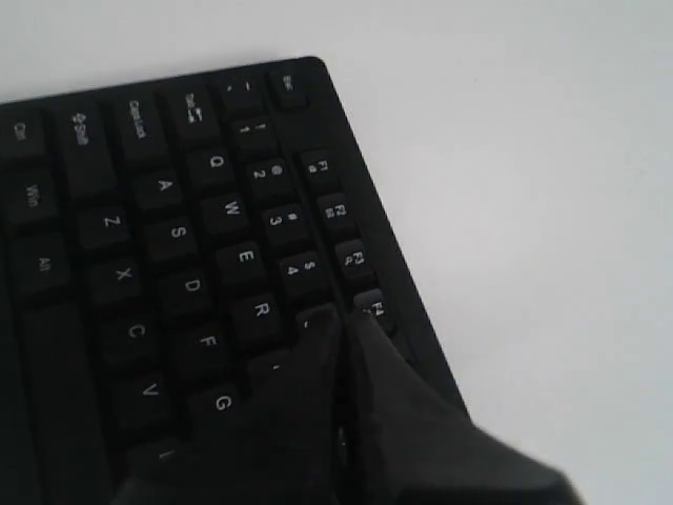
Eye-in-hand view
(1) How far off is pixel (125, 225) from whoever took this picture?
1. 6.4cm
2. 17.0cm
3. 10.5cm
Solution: 2
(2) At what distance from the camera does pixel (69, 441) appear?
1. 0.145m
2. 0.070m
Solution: 1
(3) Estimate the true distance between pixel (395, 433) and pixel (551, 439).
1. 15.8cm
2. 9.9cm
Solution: 1
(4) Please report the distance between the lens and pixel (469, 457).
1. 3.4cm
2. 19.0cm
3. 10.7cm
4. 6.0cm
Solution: 4
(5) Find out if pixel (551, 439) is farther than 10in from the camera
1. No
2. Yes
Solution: 1
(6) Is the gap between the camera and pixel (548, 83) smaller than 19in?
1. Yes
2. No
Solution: 1
